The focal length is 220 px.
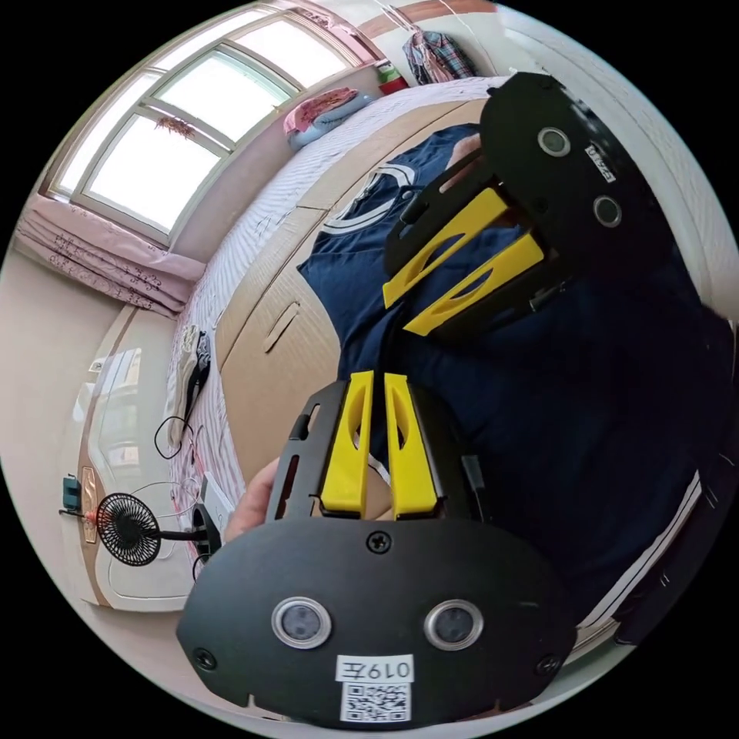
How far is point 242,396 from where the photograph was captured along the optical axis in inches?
20.84

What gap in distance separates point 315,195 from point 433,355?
83.0 centimetres

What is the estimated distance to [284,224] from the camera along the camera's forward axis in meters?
0.723

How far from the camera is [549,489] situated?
0.500ft

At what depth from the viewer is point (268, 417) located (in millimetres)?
434

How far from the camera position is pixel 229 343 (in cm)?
68.1

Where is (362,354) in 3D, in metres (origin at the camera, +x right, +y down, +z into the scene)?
(-0.016, -0.028, 0.298)

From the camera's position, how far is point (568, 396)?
0.163 meters

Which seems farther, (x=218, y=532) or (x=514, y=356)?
(x=218, y=532)

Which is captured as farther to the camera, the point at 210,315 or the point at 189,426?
the point at 210,315

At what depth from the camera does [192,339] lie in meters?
0.827

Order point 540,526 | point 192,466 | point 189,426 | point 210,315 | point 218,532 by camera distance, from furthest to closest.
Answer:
1. point 210,315
2. point 189,426
3. point 192,466
4. point 218,532
5. point 540,526

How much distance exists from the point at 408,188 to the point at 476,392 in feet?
1.381

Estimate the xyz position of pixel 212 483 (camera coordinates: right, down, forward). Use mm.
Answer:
(-518, 351, 527)

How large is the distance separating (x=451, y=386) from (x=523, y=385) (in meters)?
0.080

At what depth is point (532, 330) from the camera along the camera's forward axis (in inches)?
7.73

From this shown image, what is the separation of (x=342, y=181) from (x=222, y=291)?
97.1cm

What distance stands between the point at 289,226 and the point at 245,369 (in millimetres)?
569

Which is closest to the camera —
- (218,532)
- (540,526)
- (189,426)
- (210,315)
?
(540,526)

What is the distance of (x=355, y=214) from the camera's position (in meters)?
0.444

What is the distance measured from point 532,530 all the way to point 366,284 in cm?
41.1

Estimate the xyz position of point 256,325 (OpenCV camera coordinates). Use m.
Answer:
(-0.349, -0.146, 0.582)

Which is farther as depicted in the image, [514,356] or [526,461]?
[514,356]
